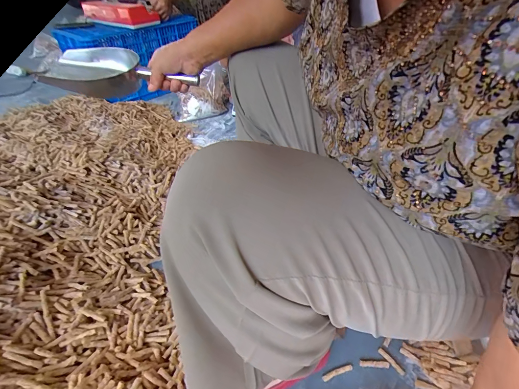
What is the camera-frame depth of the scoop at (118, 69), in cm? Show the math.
Edge pixels: (35, 75), (198, 75)
Physical size across the view ~ 29.6 cm
Size in pixels = 198 - 35 = 163 px
Focal length ~ 280 px
Distance = focal length * physical size / size in pixels = 280 * 29.6 / 163 = 50.8 cm
